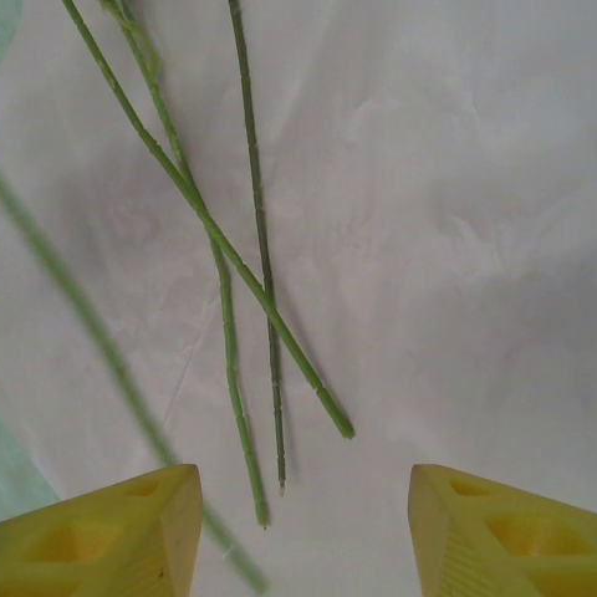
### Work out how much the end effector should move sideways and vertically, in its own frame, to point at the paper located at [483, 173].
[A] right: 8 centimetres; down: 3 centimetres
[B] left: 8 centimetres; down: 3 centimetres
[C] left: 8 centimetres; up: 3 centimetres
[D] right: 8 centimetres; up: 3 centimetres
[D]

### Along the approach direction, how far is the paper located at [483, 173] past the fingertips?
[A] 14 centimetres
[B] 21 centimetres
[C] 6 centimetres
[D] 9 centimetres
[A]

